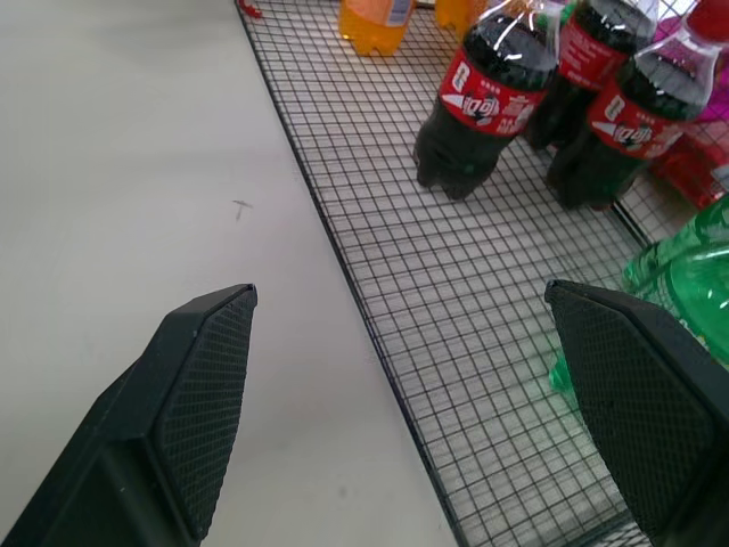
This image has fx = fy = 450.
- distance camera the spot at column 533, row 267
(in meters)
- 0.318 meters from the camera.
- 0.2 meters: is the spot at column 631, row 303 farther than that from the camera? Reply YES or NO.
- NO
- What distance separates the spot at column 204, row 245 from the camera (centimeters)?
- Looks like 25.4 centimeters.
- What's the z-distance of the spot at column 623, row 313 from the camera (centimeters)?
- It's about 7.6 centimeters away.
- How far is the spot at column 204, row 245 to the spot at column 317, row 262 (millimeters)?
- roughly 65 millimeters
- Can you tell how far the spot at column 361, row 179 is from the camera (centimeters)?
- Roughly 31.7 centimeters.
